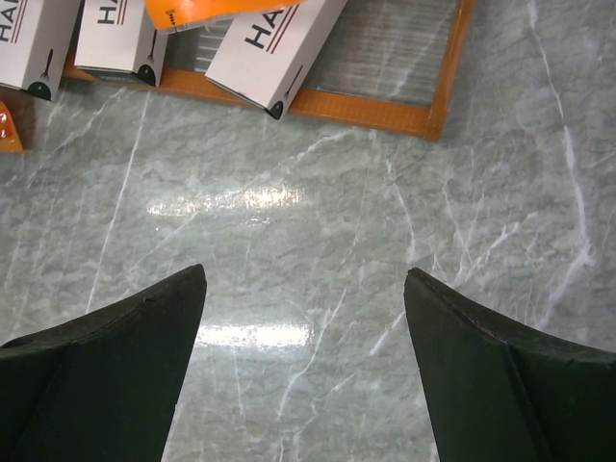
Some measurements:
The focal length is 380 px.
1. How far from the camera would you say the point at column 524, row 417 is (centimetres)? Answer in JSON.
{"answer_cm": 6.3}
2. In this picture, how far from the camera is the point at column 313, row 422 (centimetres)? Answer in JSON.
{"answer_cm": 32.3}
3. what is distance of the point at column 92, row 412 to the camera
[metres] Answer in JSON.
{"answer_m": 0.076}
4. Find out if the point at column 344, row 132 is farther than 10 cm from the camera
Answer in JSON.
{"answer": true}
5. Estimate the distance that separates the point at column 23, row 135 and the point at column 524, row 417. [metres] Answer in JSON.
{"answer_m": 0.490}
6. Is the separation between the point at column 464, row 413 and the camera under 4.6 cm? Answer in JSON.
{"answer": false}
